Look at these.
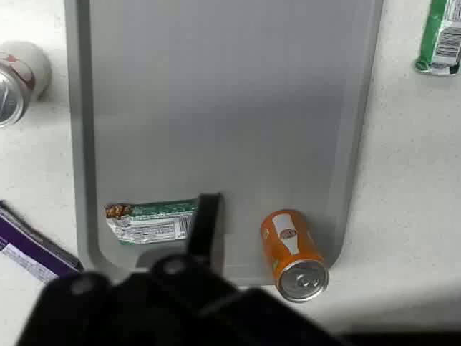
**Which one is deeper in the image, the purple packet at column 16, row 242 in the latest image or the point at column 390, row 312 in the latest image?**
point at column 390, row 312 in the latest image

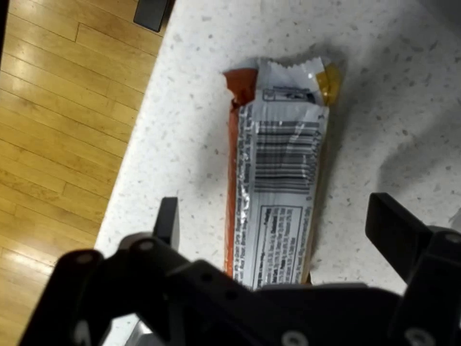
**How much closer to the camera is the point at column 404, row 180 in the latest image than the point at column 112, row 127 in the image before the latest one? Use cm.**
37.6

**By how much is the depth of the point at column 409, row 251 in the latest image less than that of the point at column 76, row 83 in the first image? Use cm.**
38.3

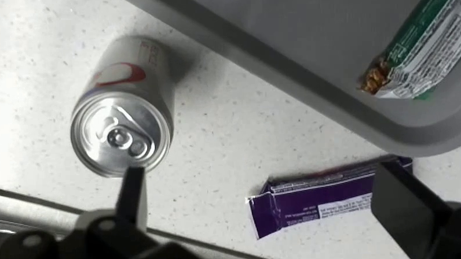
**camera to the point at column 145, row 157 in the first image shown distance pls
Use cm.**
56.8

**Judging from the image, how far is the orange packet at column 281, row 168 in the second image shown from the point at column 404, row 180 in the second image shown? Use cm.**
6.8

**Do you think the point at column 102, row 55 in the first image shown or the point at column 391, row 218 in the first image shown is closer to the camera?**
point at column 102, row 55 in the first image shown

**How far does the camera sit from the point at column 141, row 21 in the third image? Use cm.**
29.5

